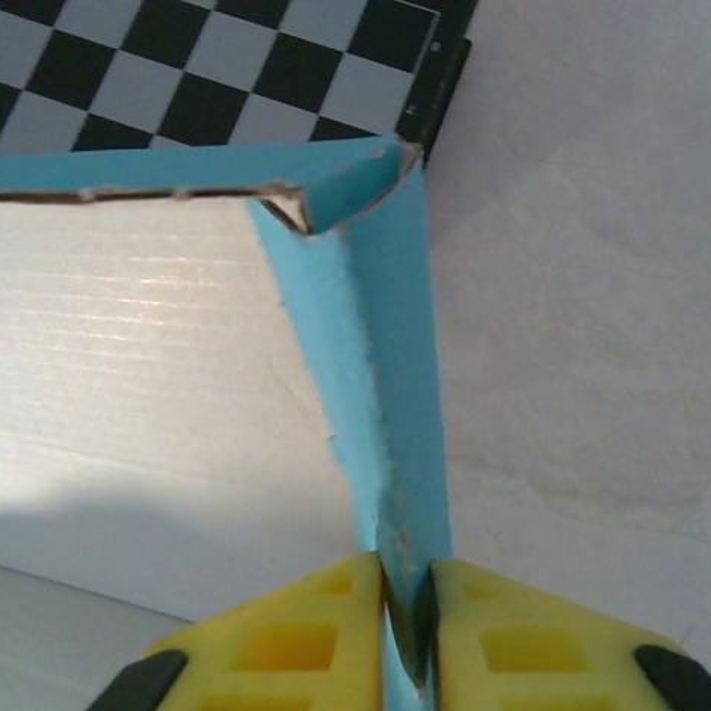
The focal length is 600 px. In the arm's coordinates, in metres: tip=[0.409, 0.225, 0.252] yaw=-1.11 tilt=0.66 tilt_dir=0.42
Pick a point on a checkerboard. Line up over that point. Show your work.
Checkerboard: pixel (24, 76)
Where the gripper would land: (408, 588)
Offset right in the image: about -0.201 m
Offset up in the image: about 0.236 m
Image right, in the arm's axes = (cos(yaw), sin(yaw)) = (cos(-1.11), sin(-1.11)) = (0.445, -0.896)
Image up, in the arm's axes = (-sin(yaw), cos(yaw)) = (0.896, 0.445)
Move = offset right * image right + offset up * image up = -0.201 * (0.445, -0.896) + 0.236 * (0.896, 0.445) = (0.122, 0.285) m
Goal = tip + move = (0.409, 0.225) + (0.122, 0.285) = (0.531, 0.510) m
Distance to move = sqrt(0.122^2 + 0.285^2) = 0.310 m
Lined up before the move (within 0.02 m)? 0.310 >= 0.02, so no
